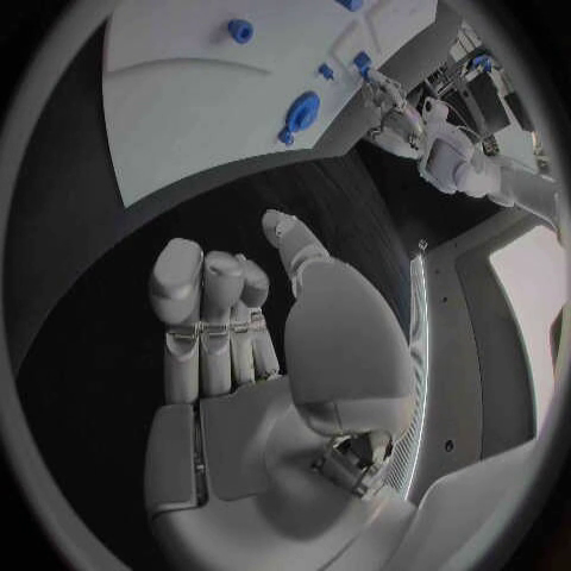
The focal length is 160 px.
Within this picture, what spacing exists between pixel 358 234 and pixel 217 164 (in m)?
1.398

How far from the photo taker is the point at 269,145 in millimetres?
224

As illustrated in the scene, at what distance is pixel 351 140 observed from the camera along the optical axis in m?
0.512

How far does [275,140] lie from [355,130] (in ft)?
1.344

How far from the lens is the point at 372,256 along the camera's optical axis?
138.7 cm

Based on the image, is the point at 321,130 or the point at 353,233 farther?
the point at 353,233

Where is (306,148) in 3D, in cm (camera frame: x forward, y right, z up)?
(32.3, 5.9, 25.8)

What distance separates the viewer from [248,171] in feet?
0.841

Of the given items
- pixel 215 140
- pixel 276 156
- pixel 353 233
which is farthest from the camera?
pixel 353 233

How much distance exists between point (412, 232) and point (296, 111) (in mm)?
3016

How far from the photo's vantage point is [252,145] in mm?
198

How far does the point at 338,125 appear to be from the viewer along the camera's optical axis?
1.069 feet

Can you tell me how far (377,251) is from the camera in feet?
4.866

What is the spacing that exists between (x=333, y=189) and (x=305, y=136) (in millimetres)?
1156

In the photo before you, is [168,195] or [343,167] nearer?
[168,195]

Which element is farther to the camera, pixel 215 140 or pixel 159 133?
pixel 215 140

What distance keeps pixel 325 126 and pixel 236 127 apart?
243 millimetres

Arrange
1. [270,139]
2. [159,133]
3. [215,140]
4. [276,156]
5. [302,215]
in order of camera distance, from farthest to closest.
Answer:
[302,215] → [276,156] → [270,139] → [215,140] → [159,133]

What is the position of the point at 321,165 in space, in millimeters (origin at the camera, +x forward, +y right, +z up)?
(1270, 367, 860)

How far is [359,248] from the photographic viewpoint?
1.271 meters

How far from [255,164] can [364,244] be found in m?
1.362

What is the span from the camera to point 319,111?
0.714 feet

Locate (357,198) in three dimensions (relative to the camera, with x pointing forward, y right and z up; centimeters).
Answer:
(151.7, 82.2, 75.0)
